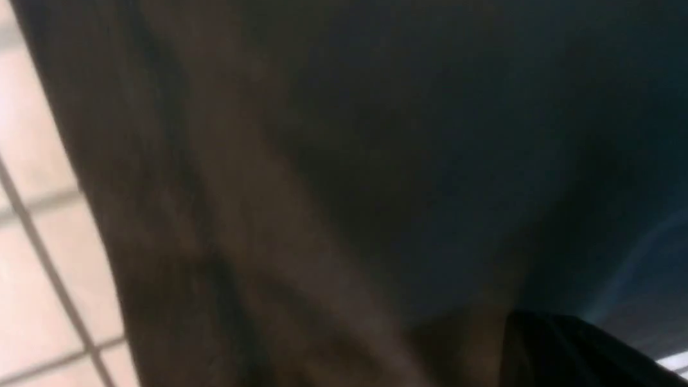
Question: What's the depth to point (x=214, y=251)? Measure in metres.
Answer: 0.144 meters.

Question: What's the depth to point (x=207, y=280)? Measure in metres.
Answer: 0.146 meters.

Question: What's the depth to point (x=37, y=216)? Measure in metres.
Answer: 0.130 meters.

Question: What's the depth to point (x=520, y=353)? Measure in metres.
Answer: 0.101 meters.

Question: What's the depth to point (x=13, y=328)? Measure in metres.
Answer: 0.134 meters.

